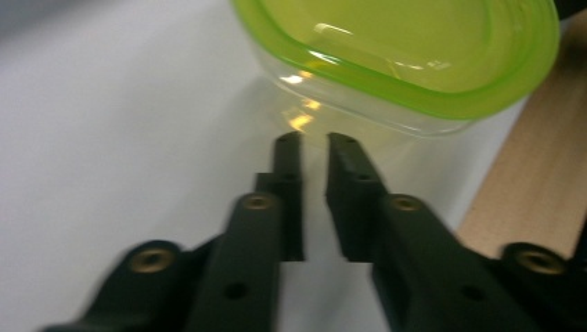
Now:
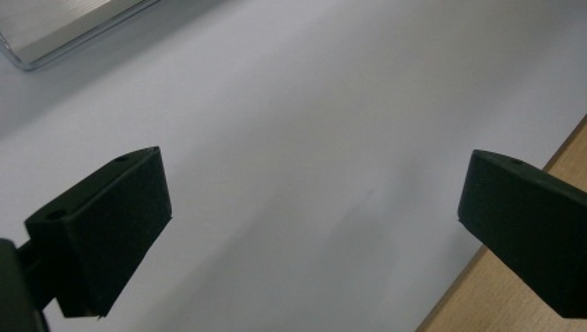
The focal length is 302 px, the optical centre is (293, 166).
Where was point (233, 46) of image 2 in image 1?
[51, 102]
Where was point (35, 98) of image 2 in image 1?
out of view
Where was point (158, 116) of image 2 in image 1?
out of view
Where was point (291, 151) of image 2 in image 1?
hidden
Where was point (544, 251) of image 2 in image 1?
on the gripper
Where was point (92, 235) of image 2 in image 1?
on the gripper
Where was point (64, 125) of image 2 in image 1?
out of view
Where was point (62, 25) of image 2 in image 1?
out of view
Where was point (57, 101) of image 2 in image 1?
out of view
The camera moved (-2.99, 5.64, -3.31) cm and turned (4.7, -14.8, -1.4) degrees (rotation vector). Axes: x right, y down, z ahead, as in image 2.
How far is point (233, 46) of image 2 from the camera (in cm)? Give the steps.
Match in image 1: (51, 102)
Lens distortion: small
With the camera's turn undone = (51, 102) rotated by (-4.7, 14.8, 1.4) degrees = (162, 131)
Disparity in y = 131 - 46 = 85 px
Pixels from centre = 131 - 166 = -35 px
Depth = (focal length · move down - pixels from centre · move ahead) / disparity = (302 · 5.64 - (-35) · (-3.31)) / 85 = (1703.28 - 115.85) / 85 = 1587.43 / 85 = 18.7 cm
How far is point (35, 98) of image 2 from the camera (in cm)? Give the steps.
Match in image 1: out of view, so can't triangulate
Estimated depth ≈ 17.8 cm
